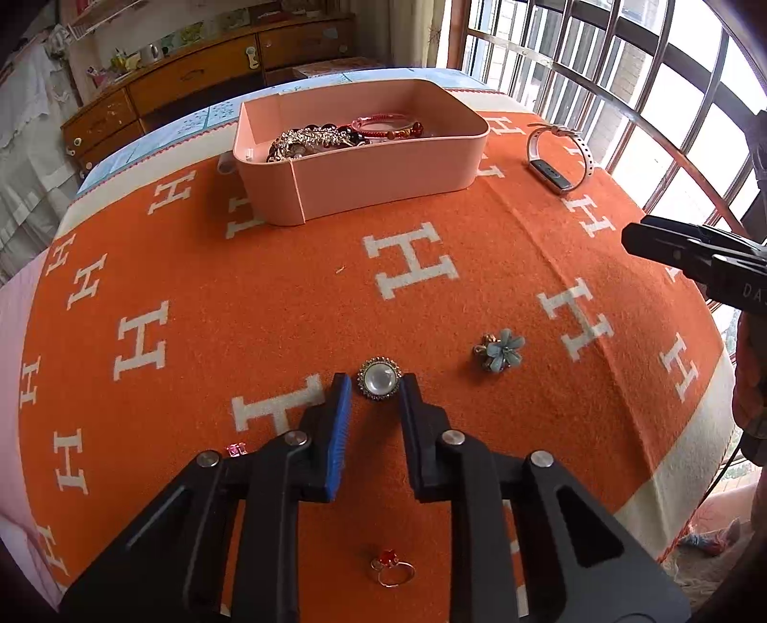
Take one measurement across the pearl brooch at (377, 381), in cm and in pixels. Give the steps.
True size ≈ 2.0 cm
Edges: (372, 399), (384, 357)
Size in the image = √((384 - 372)² + (399 - 357)²) = 44 px
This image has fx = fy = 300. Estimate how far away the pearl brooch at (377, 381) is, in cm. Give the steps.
Depth = focal length · true size / size in the image = 300 · 2.0 / 44 = 13.6 cm
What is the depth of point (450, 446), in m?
0.07
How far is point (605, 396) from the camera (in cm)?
12.3
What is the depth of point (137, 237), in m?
0.18
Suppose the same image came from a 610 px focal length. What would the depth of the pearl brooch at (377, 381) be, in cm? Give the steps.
Depth = focal length · true size / size in the image = 610 · 2.0 / 44 = 27.7 cm
